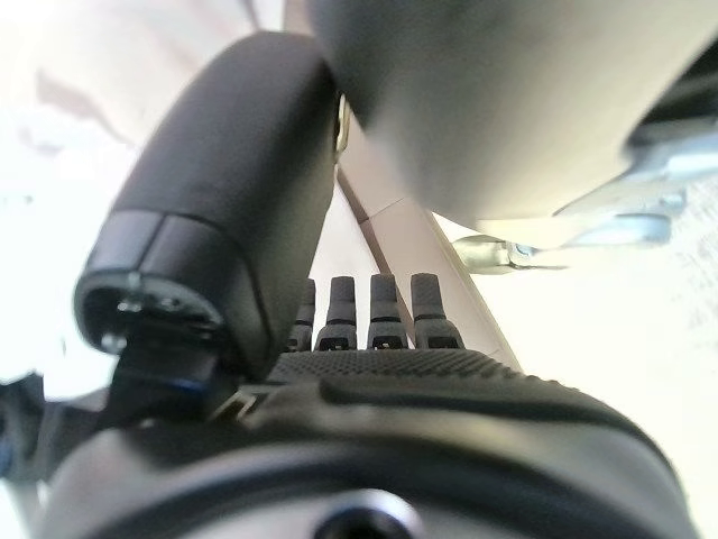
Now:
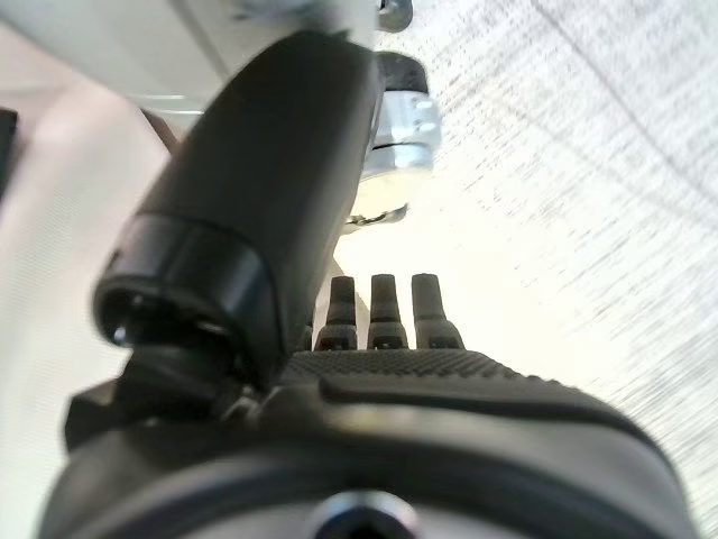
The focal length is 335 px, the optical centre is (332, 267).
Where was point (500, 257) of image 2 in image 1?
[678, 325]
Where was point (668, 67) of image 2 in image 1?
out of view
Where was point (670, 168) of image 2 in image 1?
out of view
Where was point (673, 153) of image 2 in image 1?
out of view
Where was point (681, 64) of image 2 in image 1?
out of view
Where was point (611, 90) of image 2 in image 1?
out of view
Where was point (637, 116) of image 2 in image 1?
out of view
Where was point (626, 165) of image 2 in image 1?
out of view
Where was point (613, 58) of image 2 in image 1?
out of view
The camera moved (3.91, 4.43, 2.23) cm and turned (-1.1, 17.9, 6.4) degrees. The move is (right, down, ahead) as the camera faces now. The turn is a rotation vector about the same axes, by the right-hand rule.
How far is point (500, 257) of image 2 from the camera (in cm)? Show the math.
Same point in image 1: (678, 325)
Lens distortion: small
Without the rotation = (678, 325) rotated by (1.1, -17.9, -6.4) degrees = (513, 281)
Disparity in y = 281 - 257 = 24 px
Pixels from centre = 281 - 267 = 14 px
Depth = (focal length * move down - pixels from centre * move ahead) / disparity = (335 * 4.43 - 14 * 2.23) / 24 = (1484.05 - 31.22) / 24 = 1452.83 / 24 = 60.5 cm
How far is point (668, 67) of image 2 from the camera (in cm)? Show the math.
Same point in image 1: out of view, so can't triangulate
Estimated depth: about 52.2 cm
